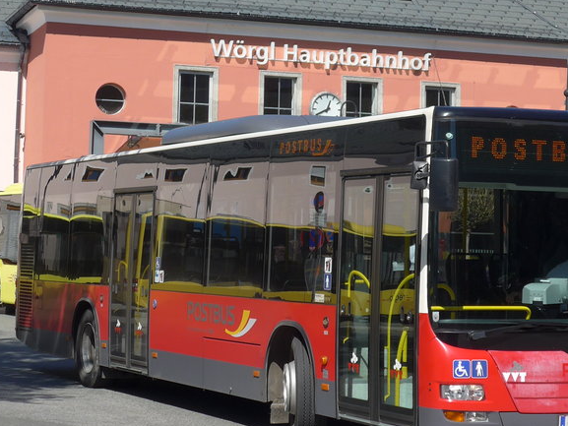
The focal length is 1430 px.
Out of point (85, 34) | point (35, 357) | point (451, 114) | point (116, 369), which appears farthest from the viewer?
point (85, 34)

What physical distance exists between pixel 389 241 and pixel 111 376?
7.12m

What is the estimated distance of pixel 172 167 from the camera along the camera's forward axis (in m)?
15.7

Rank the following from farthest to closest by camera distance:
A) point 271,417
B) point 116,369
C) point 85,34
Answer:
point 85,34 > point 116,369 > point 271,417

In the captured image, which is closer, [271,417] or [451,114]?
[451,114]

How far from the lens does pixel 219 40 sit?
131 feet

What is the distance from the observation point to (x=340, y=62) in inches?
1610

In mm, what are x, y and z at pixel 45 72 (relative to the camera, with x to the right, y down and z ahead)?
(-6381, -3782, 38648)

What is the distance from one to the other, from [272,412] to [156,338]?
3156 millimetres

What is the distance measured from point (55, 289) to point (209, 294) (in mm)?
5257

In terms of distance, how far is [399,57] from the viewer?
136 feet

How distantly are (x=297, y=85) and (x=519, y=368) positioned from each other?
30.6m

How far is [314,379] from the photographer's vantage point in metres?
12.3

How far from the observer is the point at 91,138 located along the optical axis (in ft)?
118

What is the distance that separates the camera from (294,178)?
12.9 m

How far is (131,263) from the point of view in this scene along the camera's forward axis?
1657cm

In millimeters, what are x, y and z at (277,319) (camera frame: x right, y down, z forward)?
(-60, 964, 13062)

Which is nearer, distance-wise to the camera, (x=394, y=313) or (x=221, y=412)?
(x=394, y=313)

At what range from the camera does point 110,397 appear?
1655 cm

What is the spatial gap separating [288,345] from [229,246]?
1501mm

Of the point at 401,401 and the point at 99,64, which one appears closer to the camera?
the point at 401,401

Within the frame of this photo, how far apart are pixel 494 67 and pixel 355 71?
4314 mm

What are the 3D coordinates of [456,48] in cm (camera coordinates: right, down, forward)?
(507, -484, 4172)
